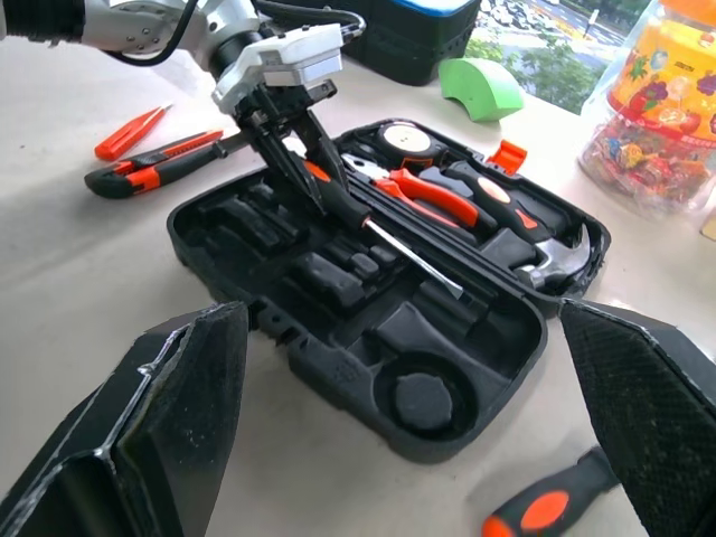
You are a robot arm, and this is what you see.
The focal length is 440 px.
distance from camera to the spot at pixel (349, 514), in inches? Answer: 8.4 inches
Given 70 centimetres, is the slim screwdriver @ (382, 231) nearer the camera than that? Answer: yep
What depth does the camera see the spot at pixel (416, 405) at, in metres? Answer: 0.235 metres
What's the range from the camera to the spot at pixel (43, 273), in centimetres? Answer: 28.4 centimetres
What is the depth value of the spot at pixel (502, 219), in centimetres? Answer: 35.6 centimetres
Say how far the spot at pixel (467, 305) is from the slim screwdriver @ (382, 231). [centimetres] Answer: 8.1 centimetres
